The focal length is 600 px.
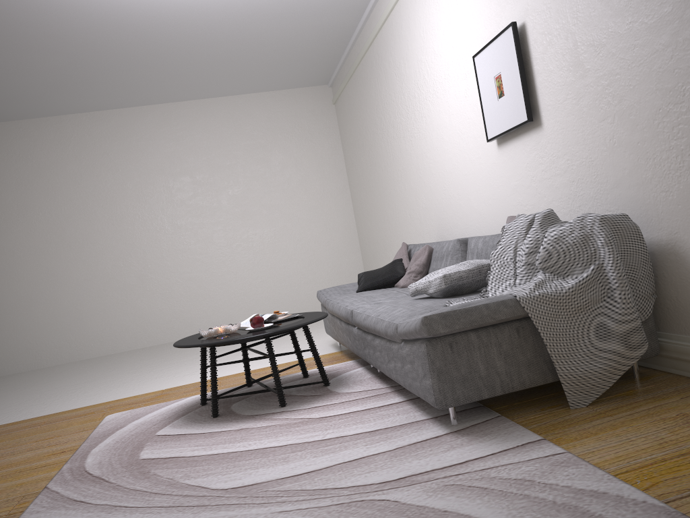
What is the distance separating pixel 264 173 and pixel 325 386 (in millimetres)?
5315

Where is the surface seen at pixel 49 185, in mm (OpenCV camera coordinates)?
(-4173, -964, 7800)

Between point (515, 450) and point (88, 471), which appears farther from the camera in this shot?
point (88, 471)

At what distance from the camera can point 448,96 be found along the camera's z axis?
4.62 m

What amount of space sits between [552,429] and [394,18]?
4.35m

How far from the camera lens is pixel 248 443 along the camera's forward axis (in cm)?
275

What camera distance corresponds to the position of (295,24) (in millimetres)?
6208

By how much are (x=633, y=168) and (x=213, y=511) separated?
2.27 metres

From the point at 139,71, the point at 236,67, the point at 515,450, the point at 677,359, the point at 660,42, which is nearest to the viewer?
the point at 515,450

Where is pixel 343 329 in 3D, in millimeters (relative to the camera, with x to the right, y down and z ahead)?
(-183, 499, 4272)

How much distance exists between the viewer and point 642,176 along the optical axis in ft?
8.80

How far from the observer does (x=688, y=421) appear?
6.93 ft

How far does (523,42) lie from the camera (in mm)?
3445

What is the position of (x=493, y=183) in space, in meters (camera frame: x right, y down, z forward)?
(0.86, -0.53, 4.14)

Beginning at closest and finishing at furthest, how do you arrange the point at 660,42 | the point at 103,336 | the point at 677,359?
the point at 660,42 → the point at 677,359 → the point at 103,336

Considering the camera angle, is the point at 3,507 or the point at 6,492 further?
the point at 6,492

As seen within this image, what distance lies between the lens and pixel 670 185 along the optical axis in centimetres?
253

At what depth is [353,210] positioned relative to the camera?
342 inches

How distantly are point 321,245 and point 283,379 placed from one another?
4619 millimetres

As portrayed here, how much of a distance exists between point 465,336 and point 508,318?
0.19 metres

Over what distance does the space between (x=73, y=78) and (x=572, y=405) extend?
21.0ft

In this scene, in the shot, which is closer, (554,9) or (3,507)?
(3,507)

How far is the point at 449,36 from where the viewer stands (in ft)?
14.4
